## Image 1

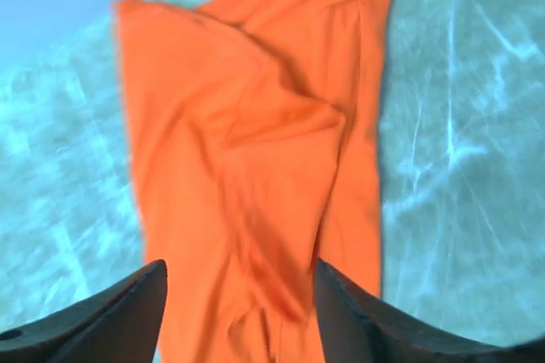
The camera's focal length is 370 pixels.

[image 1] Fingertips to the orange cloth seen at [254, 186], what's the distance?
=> approx 14.5 centimeters
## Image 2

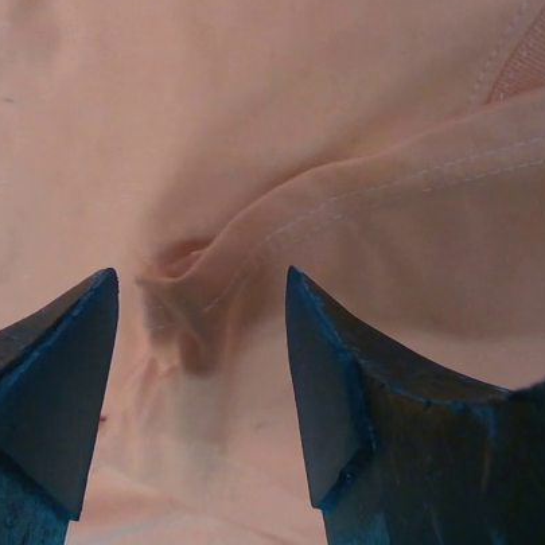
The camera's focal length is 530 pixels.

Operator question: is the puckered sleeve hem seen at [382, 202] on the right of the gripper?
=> yes
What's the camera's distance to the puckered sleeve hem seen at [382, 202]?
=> Approximately 15.7 centimeters.
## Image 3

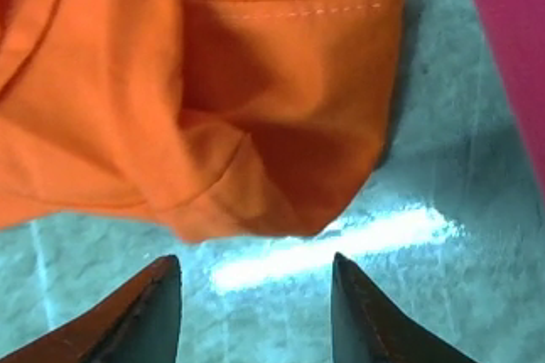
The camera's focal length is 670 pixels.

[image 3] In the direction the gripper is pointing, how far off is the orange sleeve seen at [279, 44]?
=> The orange sleeve seen at [279, 44]: 4.7 centimeters.
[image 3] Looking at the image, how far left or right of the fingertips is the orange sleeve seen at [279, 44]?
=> For the orange sleeve seen at [279, 44]: 0.5 centimeters right.
